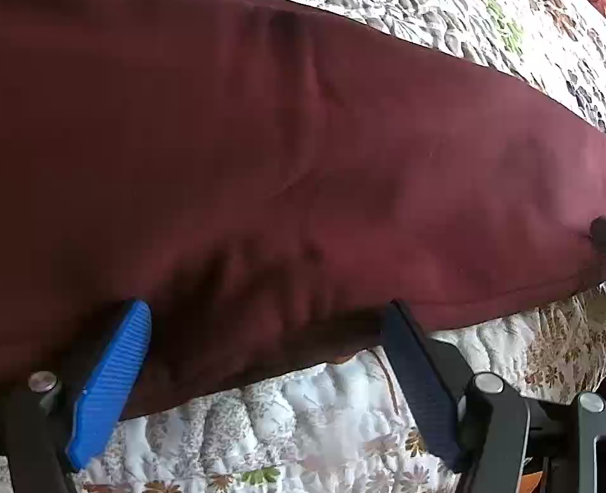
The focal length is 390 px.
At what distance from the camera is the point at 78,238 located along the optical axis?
108mm

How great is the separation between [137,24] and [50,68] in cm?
4.0

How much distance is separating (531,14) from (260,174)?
43.3 centimetres

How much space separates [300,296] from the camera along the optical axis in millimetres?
133

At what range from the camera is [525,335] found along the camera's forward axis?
0.591ft

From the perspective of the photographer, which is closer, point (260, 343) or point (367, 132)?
point (260, 343)

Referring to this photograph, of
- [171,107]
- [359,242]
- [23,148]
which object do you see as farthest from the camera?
[359,242]

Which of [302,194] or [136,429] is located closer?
[136,429]

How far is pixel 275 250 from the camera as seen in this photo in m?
0.135

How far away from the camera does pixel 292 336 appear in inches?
5.09

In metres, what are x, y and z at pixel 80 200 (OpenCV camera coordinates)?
(-0.071, -0.014, 0.110)

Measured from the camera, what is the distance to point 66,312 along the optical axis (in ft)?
0.333

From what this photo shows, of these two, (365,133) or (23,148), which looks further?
(365,133)

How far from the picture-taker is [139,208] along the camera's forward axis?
11.7cm

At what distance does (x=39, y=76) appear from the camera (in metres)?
0.108

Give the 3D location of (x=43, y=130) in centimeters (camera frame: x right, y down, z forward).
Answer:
(-8.8, -3.8, 10.7)

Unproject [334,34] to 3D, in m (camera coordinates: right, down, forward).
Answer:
(0.016, -0.098, 0.162)

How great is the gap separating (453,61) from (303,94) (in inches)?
4.34

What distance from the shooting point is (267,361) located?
4.92 inches

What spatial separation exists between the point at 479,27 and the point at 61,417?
1.156ft

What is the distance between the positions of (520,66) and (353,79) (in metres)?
0.216

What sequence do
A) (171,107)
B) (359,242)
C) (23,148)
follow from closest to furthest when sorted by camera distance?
1. (23,148)
2. (171,107)
3. (359,242)

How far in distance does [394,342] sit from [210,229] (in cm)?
6.9
